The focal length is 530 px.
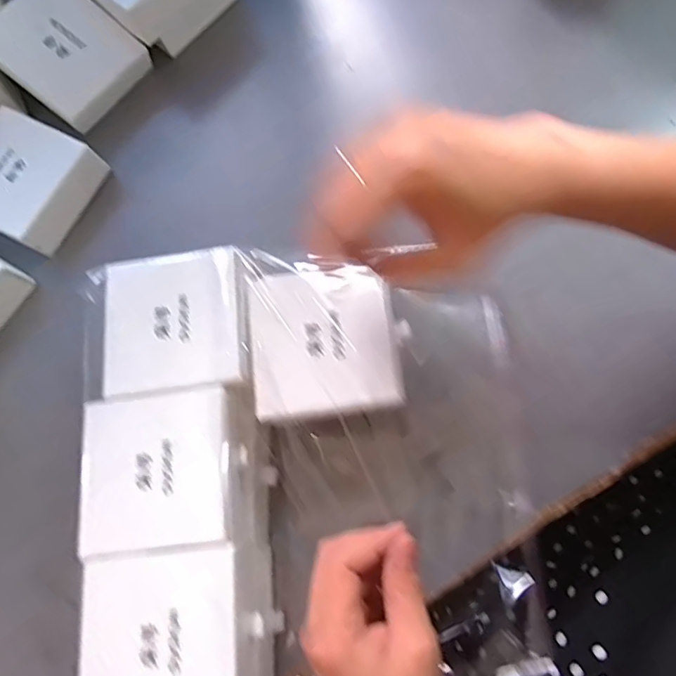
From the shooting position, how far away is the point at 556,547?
1.493ft

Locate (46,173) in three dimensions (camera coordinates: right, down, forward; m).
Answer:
(-0.230, -0.133, 0.455)

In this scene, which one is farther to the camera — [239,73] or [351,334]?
[239,73]

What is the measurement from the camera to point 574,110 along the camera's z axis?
0.495 metres

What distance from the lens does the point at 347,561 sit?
0.933 ft

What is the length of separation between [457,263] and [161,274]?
20.8 centimetres

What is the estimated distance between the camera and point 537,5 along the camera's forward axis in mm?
472

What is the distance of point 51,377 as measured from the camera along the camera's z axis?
19.14 inches

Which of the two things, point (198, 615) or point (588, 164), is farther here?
point (198, 615)

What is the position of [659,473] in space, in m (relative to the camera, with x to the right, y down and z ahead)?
(0.304, 0.127, 0.468)

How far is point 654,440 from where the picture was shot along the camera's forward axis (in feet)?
1.164

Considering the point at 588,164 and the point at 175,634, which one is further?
the point at 175,634

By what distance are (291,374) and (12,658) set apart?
0.312 m

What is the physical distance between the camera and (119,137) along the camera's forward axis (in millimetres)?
501

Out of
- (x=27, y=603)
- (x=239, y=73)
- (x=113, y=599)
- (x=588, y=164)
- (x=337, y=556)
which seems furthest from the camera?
(x=239, y=73)

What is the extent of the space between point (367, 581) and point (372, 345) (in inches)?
5.40

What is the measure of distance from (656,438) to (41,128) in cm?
54.0

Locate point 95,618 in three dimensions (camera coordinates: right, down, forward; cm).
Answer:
(-13.4, 15.8, 32.4)

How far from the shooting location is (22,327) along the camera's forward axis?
47.7 cm

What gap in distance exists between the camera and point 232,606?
313 millimetres

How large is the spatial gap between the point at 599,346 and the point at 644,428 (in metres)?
0.067

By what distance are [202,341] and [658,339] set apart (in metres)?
0.332

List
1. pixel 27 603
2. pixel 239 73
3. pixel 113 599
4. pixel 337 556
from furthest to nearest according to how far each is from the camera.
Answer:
1. pixel 239 73
2. pixel 27 603
3. pixel 113 599
4. pixel 337 556
